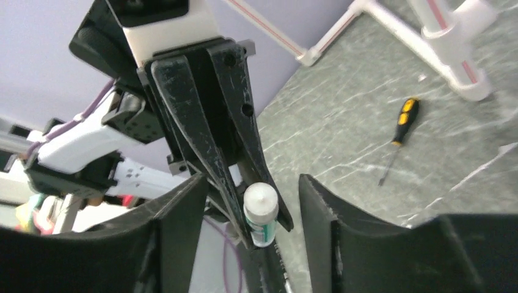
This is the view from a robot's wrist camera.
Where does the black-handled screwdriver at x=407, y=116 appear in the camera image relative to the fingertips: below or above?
In the camera image, the black-handled screwdriver at x=407, y=116 is above the fingertips.
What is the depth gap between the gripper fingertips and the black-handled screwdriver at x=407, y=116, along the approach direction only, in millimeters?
240 mm in the pointing direction.
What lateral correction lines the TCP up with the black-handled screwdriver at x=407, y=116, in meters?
That's 0.244 m right.
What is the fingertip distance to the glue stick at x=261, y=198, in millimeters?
That's about 14 mm.
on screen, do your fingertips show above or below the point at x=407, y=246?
The fingertips appear above the point at x=407, y=246 in the 2D image.
